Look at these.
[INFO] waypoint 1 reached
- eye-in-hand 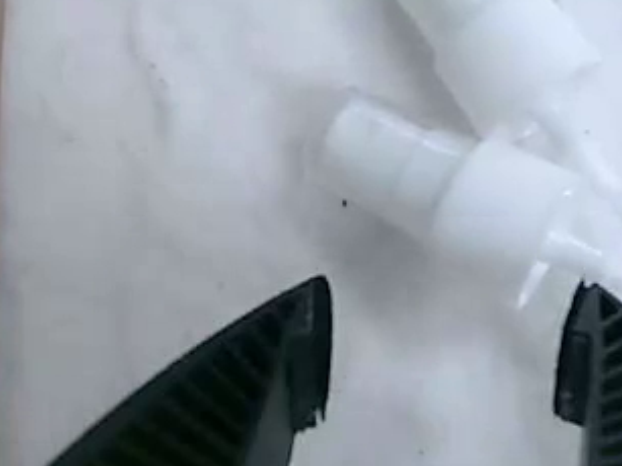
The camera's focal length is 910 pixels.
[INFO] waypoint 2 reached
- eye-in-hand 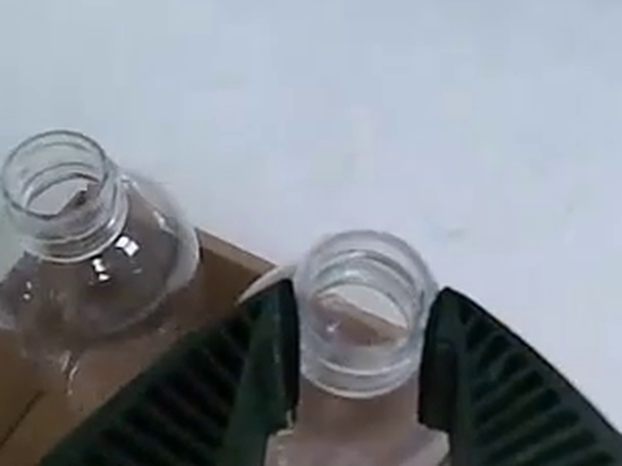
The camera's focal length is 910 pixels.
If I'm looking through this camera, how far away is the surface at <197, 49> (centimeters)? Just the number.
34.3
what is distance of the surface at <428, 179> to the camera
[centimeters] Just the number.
31.3
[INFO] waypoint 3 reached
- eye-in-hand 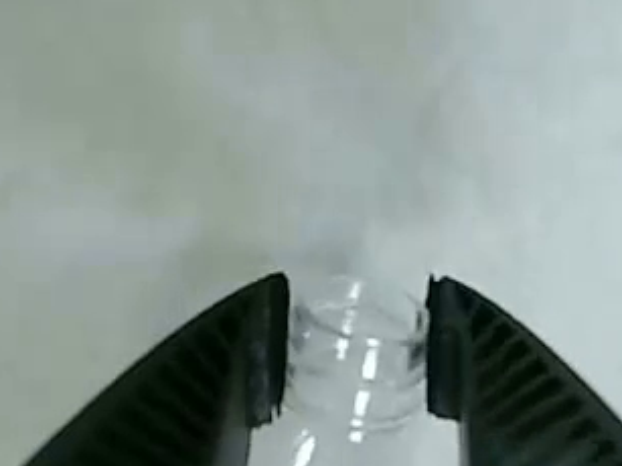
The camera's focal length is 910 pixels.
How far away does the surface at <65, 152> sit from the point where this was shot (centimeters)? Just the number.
14.4
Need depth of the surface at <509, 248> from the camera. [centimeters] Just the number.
15.2
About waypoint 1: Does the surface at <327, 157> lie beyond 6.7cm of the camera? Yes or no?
Yes
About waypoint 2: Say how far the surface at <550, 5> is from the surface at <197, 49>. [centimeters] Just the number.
14.3
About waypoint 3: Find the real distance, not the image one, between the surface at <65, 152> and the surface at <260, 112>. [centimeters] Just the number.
3.0
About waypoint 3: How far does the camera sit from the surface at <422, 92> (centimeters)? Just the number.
14.4
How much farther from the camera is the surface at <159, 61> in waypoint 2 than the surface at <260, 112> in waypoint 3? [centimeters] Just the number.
19.5
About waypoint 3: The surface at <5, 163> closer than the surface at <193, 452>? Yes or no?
No
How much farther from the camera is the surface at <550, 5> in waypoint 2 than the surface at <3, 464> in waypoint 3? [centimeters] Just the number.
20.5
